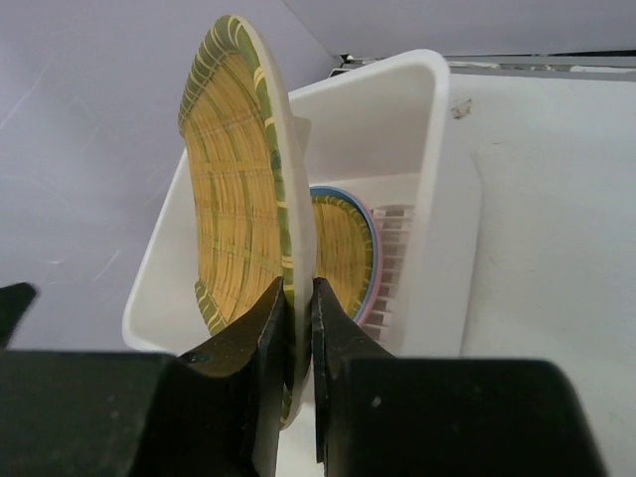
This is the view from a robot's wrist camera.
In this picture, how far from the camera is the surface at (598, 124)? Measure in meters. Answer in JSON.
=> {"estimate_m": 0.352}
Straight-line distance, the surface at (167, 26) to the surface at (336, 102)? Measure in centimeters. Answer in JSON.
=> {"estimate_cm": 30.2}
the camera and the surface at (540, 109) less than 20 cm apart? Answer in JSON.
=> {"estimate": false}
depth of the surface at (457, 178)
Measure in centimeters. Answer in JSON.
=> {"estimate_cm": 29.2}
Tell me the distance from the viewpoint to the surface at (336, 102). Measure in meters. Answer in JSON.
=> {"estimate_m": 0.362}
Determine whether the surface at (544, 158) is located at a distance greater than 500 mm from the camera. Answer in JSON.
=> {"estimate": false}
